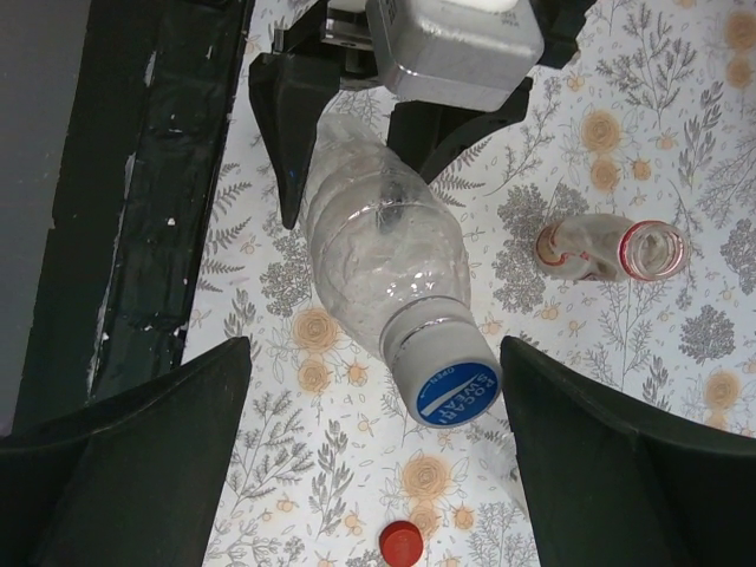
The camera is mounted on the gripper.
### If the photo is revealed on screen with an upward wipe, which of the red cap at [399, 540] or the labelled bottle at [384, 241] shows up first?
the red cap

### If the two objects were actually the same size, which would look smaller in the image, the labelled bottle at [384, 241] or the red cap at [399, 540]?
the red cap

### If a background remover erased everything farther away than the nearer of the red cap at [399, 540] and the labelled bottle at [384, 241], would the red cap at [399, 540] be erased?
yes

